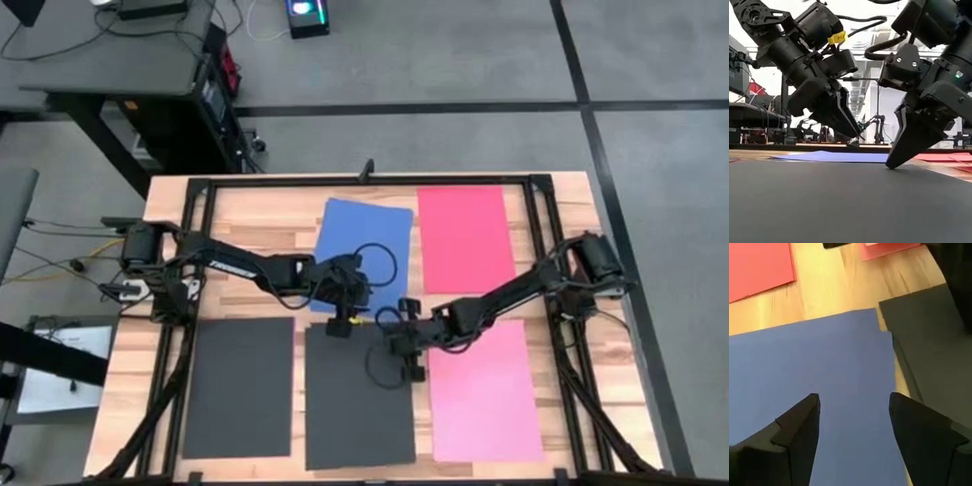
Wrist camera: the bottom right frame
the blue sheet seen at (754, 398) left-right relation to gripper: Left
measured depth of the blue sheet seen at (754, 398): 17.2 centimeters
